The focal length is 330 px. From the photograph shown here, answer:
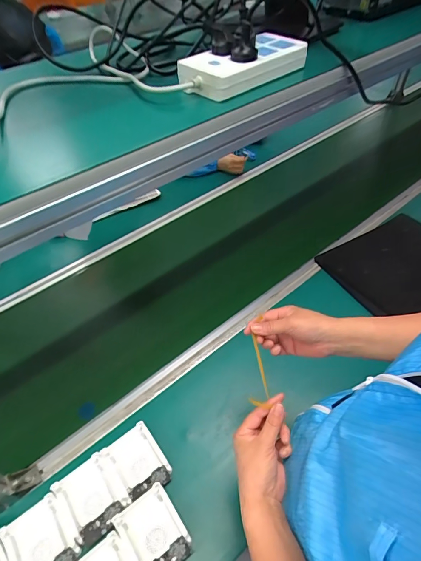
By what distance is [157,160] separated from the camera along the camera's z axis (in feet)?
1.367

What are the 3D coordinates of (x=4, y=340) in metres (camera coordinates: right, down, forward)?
(-0.573, 0.167, 0.927)

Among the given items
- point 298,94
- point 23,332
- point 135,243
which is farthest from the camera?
point 135,243

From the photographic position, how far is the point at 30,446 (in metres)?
0.647

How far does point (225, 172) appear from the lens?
125.1 cm

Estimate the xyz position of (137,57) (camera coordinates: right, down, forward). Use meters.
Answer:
(-0.120, -0.370, 0.552)

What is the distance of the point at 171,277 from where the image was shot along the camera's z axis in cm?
96.4

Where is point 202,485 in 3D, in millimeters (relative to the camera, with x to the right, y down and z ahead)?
(-14, 372, 605)

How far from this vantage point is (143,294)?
2.962 feet

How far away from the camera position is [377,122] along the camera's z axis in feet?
5.217

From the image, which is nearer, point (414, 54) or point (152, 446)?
point (152, 446)

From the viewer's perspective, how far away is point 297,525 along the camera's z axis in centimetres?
38.8

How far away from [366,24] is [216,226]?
0.738 meters

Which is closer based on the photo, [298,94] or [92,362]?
[298,94]

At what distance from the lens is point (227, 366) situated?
2.475ft

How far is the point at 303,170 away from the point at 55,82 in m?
1.117

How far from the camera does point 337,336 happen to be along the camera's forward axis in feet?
1.518

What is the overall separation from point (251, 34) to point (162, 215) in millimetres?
732

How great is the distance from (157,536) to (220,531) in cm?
10.7

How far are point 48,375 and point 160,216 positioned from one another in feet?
2.099

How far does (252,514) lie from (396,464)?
225 mm

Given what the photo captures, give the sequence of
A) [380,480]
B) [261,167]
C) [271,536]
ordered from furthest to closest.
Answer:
[261,167]
[271,536]
[380,480]

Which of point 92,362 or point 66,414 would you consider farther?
point 92,362
